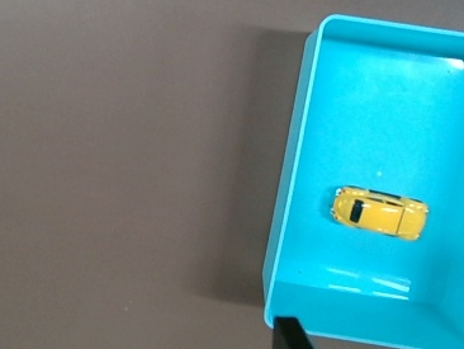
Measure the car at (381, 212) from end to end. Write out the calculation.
True size: about 10.4 cm
Edges: (334, 201), (425, 223)
Size in the image = sqrt((425 - 334)^2 + (223 - 201)^2) = 94 px
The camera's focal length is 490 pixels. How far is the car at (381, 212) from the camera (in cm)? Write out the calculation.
Depth = focal length * true size / size in the image = 490 * 10.4 / 94 = 54.2 cm
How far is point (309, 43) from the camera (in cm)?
50.9
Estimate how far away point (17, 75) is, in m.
0.59
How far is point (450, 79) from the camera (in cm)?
55.1
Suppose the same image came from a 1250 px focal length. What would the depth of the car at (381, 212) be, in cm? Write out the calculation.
Depth = focal length * true size / size in the image = 1250 * 10.4 / 94 = 138.3 cm
